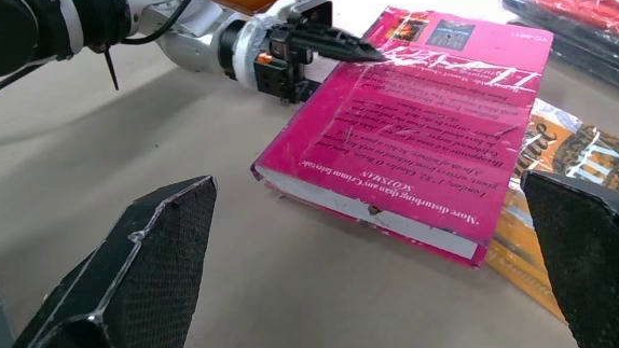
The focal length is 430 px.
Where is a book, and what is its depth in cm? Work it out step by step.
Position in the image: (403, 143)
Opposite edges: (322, 84), (517, 152)
Apparent span = √((517 - 322)² + (152 - 84)²) = 207 px
Physical span ≈ 14.0 cm
Distance = focal length · physical span / apparent span = 430 · 14.0 / 207 = 29.1 cm
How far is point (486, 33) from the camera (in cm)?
34.7
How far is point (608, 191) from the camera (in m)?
0.08
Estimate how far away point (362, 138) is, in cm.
27.2
